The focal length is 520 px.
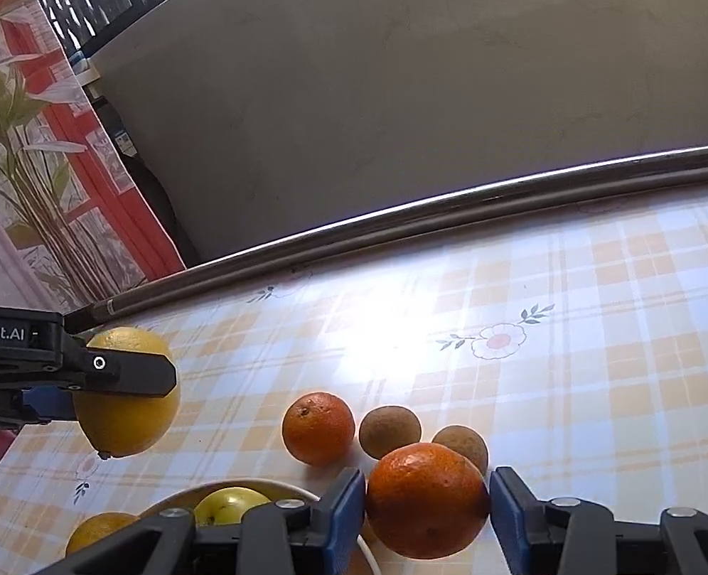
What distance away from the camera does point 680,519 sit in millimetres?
73

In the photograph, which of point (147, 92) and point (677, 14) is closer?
point (677, 14)

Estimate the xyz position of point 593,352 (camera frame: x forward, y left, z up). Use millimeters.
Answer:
(245, -120, -31)

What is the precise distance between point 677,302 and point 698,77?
1193mm

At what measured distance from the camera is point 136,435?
0.216 meters

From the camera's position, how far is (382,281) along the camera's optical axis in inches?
15.77

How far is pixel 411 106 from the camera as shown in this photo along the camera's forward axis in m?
1.360

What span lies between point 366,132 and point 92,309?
0.996m

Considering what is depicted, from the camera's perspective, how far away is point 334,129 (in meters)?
1.460

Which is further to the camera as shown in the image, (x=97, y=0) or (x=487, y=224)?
(x=97, y=0)

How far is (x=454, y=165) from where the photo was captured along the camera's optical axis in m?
1.419

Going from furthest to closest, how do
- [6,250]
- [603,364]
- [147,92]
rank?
[147,92], [6,250], [603,364]

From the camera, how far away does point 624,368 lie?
8.96 inches

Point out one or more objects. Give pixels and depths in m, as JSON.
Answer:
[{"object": "green-yellow apple", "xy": [224, 502], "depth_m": 0.204}, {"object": "round orange", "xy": [428, 499], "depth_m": 0.116}]

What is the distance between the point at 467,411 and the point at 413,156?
126.4 centimetres

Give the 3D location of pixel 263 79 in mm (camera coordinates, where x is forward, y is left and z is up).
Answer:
(1431, 270, 596)

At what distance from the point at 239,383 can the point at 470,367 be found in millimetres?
171

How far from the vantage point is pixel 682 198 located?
326 millimetres
